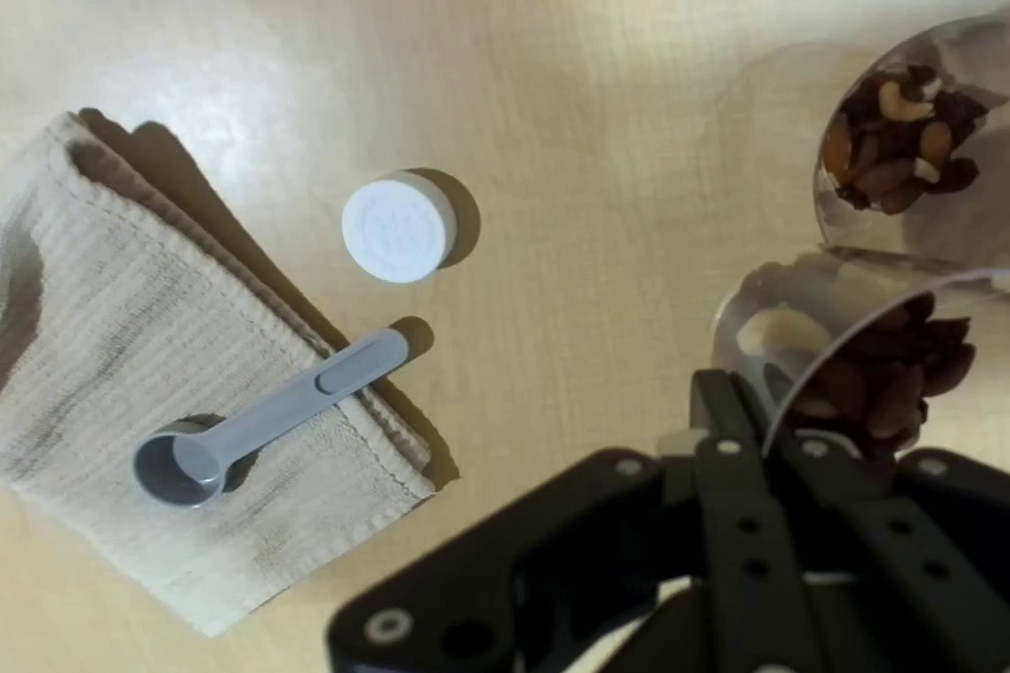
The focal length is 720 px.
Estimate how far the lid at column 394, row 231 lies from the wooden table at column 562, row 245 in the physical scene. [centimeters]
7.0 centimeters
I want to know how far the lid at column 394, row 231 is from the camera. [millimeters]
293 millimeters
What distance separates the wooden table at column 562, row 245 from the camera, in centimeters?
31.0 centimeters
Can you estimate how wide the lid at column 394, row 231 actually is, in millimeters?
48 millimeters
